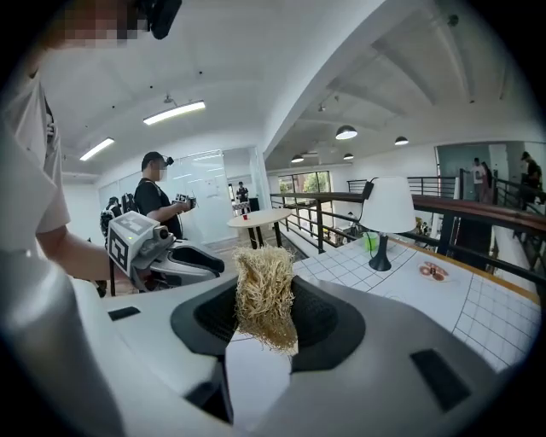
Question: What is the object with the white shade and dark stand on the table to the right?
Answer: It looks like a table lamp.

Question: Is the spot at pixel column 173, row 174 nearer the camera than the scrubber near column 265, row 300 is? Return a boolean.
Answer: False

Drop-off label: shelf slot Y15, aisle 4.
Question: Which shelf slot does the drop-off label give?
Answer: The label gives shelf slot Y15.

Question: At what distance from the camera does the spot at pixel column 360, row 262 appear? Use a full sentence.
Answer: The spot at pixel column 360, row 262 has a depth from the camera of 1.6 ft.

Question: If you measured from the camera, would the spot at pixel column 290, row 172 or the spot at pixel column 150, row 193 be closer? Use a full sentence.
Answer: Of the two, the spot at pixel column 290, row 172 and the spot at pixel column 150, row 193, the one nearest the camera is the spot at pixel column 150, row 193.

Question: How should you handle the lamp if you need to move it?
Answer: Hold it by its dark stand or base and keep it upright, so the white shade isn't crushed.

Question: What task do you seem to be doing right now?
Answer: You seem to be holding a piece of rough, fibrous material in your gripper, perhaps to move it somewhere.

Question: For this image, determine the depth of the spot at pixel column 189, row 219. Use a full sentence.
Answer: The distance from the camera to the spot at pixel column 189, row 219 comes out to 10.3 ft.

